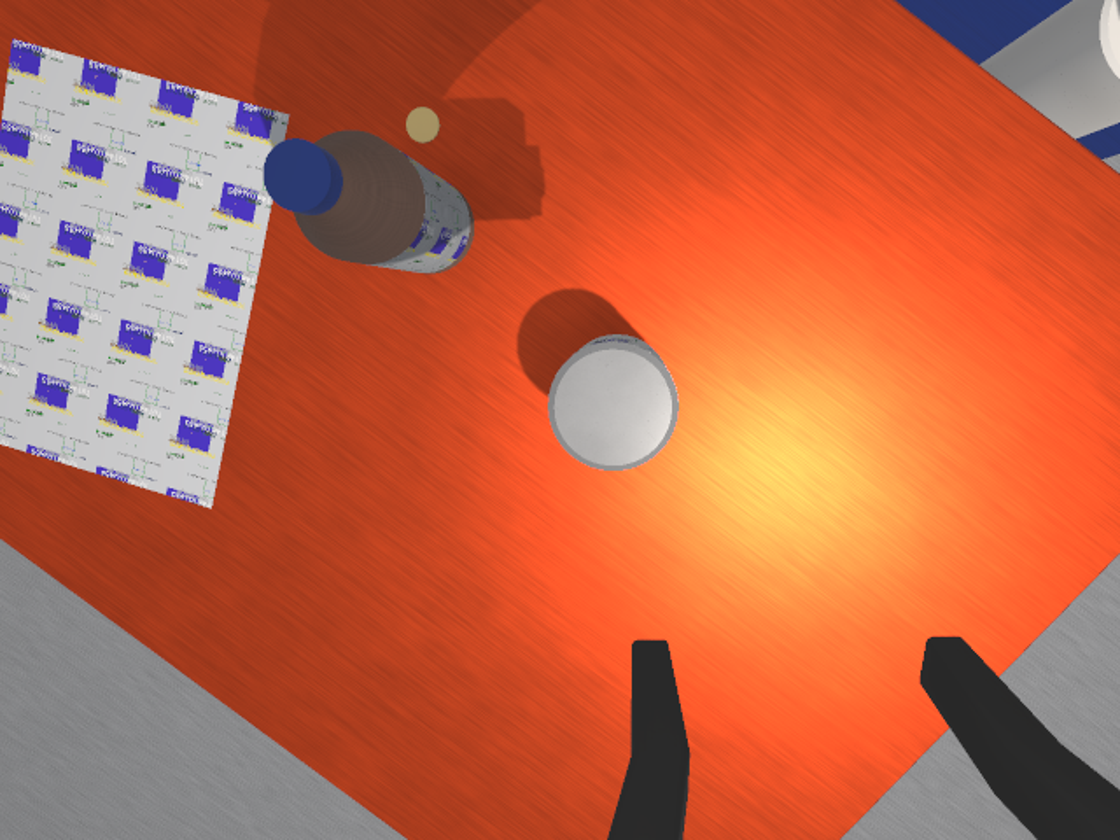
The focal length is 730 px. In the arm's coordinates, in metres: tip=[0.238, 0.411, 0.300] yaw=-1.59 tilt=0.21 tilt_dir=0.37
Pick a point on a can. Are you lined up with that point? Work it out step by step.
Can: pixel (613, 403)
Going straight down, the gripper lands at: (672, 395)
Error right in the image ≈ -0.039 m
Error up in the image ≈ 0.009 m
Image right, in the arm's axes = (cos(yaw), sin(yaw)) = (cos(-1.59), sin(-1.59)) = (-0.019, -1.000)
Image up, in the arm's axes = (-sin(yaw), cos(yaw)) = (1.000, -0.019)
Move = error right × image right + error up × image up = -0.039 × (-0.019, -1.000) + 0.009 × (1.000, -0.019) = (0.010, 0.039) m
New position = tip + move = (0.238, 0.411) + (0.010, 0.039) = (0.248, 0.450) m
Distance to move = √(0.010² + 0.039²) = 0.040 m
Lined up (within 0.02 m)? 0.040 ≥ 0.02, so no
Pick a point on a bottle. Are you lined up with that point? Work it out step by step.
Bottle: pixel (370, 202)
Going straight down, the gripper lands at: (672, 395)
Error right in the image ≈ -0.151 m
Error up in the image ≈ 0.114 m
Image right, in the arm's axes = (cos(yaw), sin(yaw)) = (cos(-1.59), sin(-1.59)) = (-0.019, -1.000)
Image up, in the arm's axes = (-sin(yaw), cos(yaw)) = (1.000, -0.019)
Move = error right × image right + error up × image up = -0.151 × (-0.019, -1.000) + 0.114 × (1.000, -0.019) = (0.117, 0.149) m
New position = tip + move = (0.238, 0.411) + (0.117, 0.149) = (0.355, 0.560) m
Distance to move = √(0.117² + 0.149²) = 0.189 m
Lined up (within 0.02 m)? 0.189 ≥ 0.02, so no
